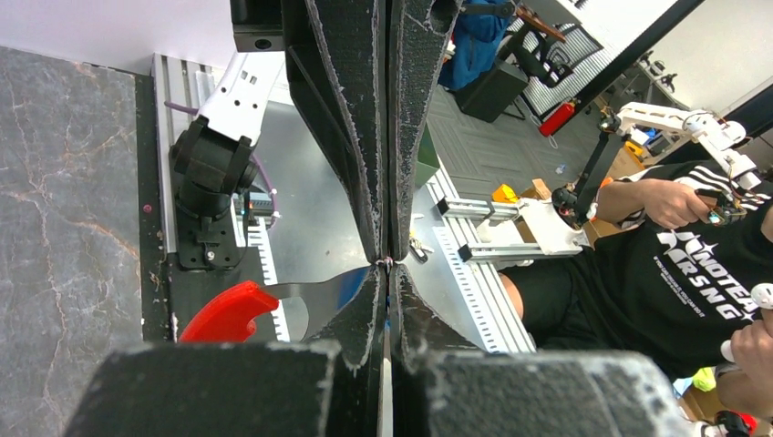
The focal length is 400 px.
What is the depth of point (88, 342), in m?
0.38
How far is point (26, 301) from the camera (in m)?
0.38
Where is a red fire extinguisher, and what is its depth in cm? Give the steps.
Position in the image: (564, 111)
Edges: (542, 134), (575, 101)
Size in the image = sqrt((575 - 542)^2 + (134 - 101)^2) = 47 px
Physical size ≈ 42.4 cm
Distance from the camera = focal length * physical size / size in the image = 400 * 42.4 / 47 = 360.9 cm
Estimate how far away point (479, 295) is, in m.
0.74
